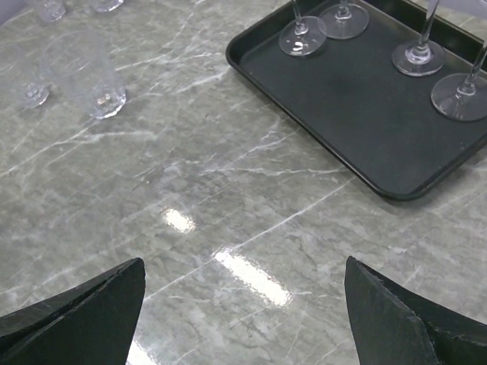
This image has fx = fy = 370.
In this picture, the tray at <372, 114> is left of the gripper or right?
right
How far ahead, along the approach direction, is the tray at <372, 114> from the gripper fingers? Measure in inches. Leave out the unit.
12.2
